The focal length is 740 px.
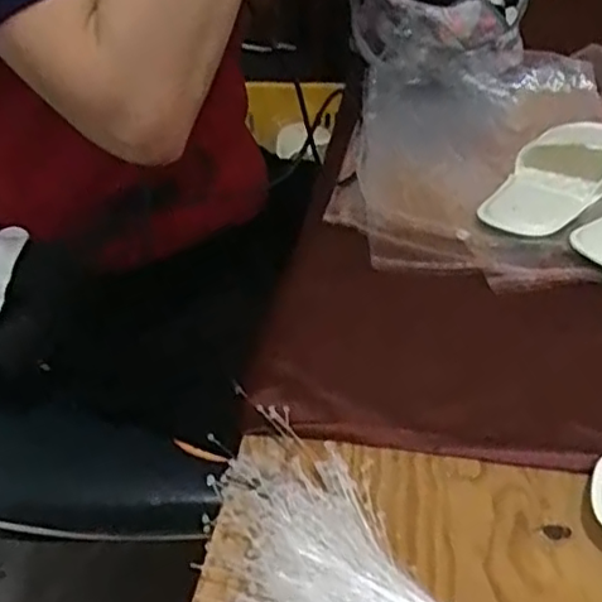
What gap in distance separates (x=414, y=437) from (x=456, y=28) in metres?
0.587

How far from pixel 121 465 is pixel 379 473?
1.014ft

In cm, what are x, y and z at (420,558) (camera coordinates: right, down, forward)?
(7.3, 15.6, 44.2)

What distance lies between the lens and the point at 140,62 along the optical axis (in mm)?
486

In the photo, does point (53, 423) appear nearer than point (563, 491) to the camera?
No

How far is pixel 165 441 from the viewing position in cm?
70.2

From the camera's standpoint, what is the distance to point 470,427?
51.7cm

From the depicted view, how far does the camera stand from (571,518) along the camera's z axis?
1.545ft

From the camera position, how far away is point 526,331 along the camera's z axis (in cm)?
59.2

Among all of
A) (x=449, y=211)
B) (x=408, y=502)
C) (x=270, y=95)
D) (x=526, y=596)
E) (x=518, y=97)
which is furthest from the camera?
(x=270, y=95)

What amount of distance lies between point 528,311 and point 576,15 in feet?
2.285

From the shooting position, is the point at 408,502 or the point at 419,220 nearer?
the point at 408,502

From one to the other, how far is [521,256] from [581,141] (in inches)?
8.09

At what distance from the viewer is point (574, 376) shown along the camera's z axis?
0.546 metres

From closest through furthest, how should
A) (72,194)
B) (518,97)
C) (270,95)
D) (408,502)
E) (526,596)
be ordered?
(526,596) → (408,502) → (72,194) → (518,97) → (270,95)

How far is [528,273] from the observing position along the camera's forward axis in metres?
0.659

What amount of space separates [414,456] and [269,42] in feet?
5.641

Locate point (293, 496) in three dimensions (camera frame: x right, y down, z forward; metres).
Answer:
(-0.005, 0.121, 0.453)

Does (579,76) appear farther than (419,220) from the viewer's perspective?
Yes

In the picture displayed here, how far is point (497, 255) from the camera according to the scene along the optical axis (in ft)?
2.223

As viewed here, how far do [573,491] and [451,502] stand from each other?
8.5cm

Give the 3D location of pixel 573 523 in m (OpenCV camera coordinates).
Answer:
(0.175, 0.143, 0.467)

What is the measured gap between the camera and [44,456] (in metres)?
0.707
